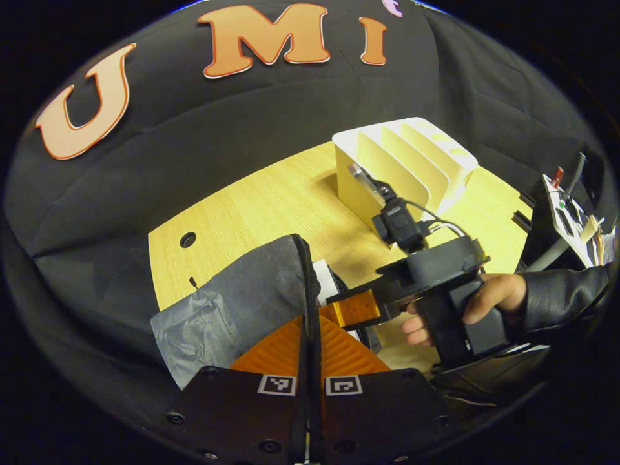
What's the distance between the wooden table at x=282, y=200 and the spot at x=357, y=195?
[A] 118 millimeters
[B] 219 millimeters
[B]
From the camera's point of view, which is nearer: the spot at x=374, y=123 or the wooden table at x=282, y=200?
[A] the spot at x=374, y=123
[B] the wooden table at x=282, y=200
[B]
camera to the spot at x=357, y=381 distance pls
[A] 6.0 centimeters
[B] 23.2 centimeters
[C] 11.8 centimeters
[A]
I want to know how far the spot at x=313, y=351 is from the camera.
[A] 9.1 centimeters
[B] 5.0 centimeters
[A]
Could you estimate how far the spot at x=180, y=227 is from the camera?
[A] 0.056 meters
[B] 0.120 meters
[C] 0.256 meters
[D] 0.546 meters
[D]
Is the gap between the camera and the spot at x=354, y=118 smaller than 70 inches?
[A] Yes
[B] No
[A]
